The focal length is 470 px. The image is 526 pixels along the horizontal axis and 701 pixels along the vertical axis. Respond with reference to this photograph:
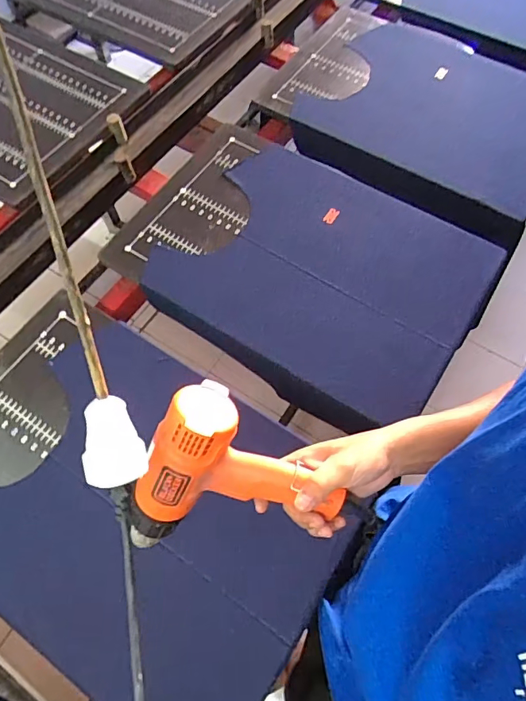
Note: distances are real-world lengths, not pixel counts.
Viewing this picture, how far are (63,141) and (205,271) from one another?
446 mm

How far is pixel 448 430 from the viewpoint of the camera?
483 mm

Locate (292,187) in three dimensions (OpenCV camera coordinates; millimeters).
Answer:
(56, -313, 900)

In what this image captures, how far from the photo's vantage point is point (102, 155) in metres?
0.932

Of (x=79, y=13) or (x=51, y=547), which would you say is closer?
(x=51, y=547)

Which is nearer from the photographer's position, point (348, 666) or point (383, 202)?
point (348, 666)

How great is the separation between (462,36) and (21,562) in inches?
54.37

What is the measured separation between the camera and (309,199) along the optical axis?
0.882 metres

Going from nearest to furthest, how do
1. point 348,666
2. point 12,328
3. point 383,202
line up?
point 348,666, point 12,328, point 383,202

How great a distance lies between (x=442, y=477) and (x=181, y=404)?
0.228m

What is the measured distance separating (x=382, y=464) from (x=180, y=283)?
500mm

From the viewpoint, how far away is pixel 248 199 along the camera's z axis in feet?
2.888

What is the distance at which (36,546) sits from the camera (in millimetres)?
615

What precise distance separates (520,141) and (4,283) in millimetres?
1090

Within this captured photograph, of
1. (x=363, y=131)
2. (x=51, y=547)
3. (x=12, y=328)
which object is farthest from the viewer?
(x=363, y=131)

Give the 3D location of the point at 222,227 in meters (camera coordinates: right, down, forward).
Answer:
(-0.075, -0.225, 0.862)

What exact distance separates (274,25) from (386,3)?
335 mm

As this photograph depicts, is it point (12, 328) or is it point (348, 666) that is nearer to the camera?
point (348, 666)

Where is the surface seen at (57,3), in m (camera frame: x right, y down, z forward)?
(-0.517, -0.872, 1.182)

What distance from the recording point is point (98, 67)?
106.3cm

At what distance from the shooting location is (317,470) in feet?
1.458

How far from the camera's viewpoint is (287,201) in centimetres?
87.9

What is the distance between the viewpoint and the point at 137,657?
1.284 feet
